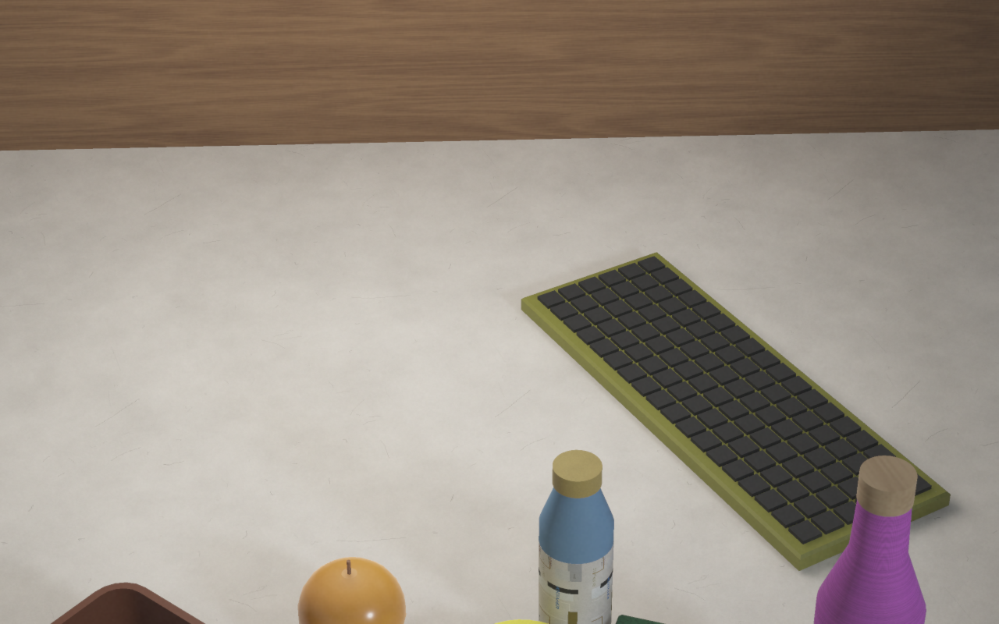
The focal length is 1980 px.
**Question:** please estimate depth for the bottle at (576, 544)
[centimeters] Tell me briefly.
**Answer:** The camera is 119 cm from the bottle at (576, 544).

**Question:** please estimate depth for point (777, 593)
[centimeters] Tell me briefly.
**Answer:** The camera is 130 cm from point (777, 593).

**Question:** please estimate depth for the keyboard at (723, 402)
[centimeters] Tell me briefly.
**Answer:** The camera is 145 cm from the keyboard at (723, 402).

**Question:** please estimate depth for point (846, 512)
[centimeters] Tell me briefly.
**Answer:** The camera is 135 cm from point (846, 512).

